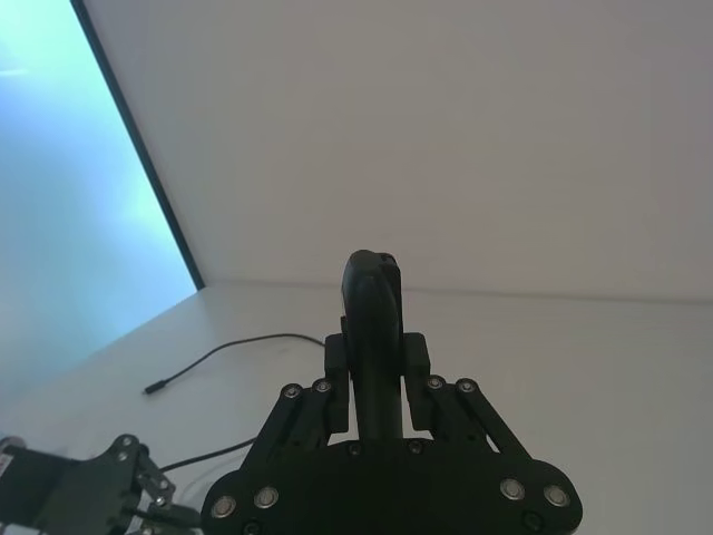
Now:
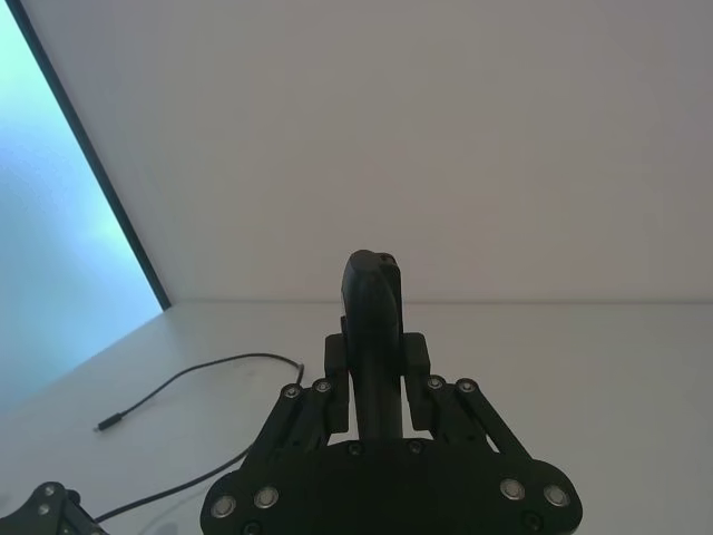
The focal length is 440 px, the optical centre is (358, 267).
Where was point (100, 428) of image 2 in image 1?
[147, 392]
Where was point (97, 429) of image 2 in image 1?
[144, 392]
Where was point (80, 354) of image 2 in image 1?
[119, 327]
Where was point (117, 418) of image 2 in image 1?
[161, 384]
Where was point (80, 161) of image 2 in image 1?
[126, 145]
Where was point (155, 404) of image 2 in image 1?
[194, 374]
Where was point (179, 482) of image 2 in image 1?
[219, 444]
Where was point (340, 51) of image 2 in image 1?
[380, 52]
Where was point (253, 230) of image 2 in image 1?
[287, 217]
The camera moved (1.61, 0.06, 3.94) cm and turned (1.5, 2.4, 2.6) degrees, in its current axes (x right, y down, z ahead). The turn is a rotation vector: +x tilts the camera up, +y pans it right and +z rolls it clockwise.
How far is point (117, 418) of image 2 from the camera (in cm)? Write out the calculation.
In image 1: (161, 384)
Lens distortion: small
Corrected for the turn = (161, 384) rotated by (-1.5, -2.4, -2.6) degrees = (143, 408)
Disparity in x = 143 - 117 = 26 px
Pixels from centre = 143 - 358 = -215 px
Depth = (focal length * move right - pixels from centre * move ahead) / disparity = (440 * 1.61 - (-215) * 3.94) / 26 = (708.4 - (-847.1)) / 26 = 1555.5 / 26 = 59.8 cm
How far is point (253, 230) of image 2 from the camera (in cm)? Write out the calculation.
In image 1: (287, 217)
Lens distortion: small
Corrected for the turn = (287, 217) rotated by (-1.5, -2.4, -2.6) degrees = (266, 232)
Disparity in x = 266 - 253 = 13 px
Pixels from centre = 266 - 358 = -92 px
Depth = (focal length * move right - pixels from centre * move ahead) / disparity = (440 * 1.61 - (-92) * 3.94) / 13 = (708.4 - (-362.48)) / 13 = 1070.88 / 13 = 82.4 cm
